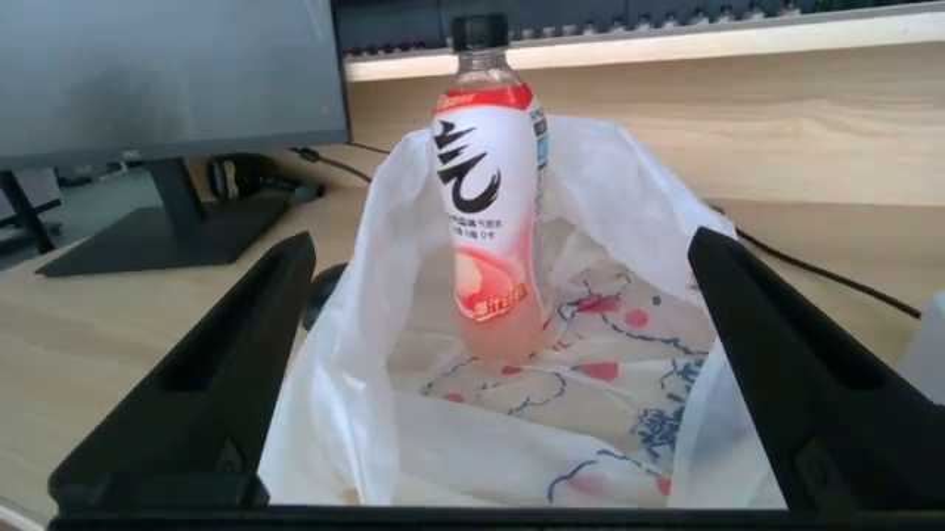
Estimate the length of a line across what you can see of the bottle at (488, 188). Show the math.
Real size ≈ 5.5 cm
Edges: (441, 189), (540, 188)
Size in pixels = sqrt((540 - 441)^2 + (189 - 188)^2) = 99 px
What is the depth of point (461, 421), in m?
0.274
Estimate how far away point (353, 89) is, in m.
0.582
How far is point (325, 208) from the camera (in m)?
0.624
